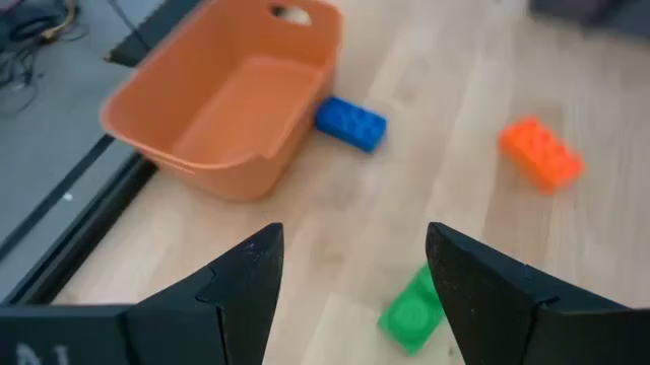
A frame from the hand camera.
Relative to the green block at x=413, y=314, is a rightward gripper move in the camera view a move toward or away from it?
toward
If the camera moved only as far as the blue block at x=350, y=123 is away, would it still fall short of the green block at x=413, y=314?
no
